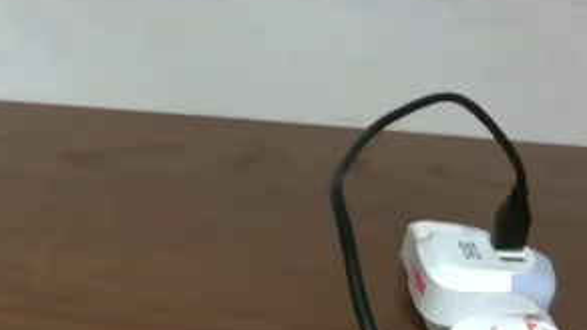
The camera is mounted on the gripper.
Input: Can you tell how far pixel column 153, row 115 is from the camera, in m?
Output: About 0.589 m.
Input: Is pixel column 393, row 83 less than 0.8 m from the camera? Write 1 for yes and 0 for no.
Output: 1
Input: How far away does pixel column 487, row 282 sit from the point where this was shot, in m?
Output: About 0.340 m.
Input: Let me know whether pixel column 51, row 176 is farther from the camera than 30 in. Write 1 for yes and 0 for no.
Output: 0
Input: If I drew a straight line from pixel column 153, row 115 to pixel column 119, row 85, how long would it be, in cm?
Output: About 4.3 cm.
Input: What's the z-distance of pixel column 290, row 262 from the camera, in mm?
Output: About 413 mm.
